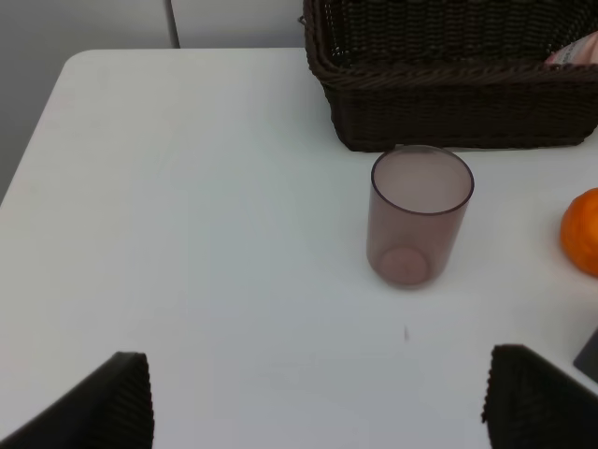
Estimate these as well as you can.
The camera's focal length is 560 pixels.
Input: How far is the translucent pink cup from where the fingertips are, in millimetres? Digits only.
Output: 302
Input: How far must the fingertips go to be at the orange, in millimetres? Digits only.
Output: 375
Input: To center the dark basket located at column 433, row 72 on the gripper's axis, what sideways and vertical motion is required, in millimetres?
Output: right by 102 / up by 11
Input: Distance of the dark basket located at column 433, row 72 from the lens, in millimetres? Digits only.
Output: 457
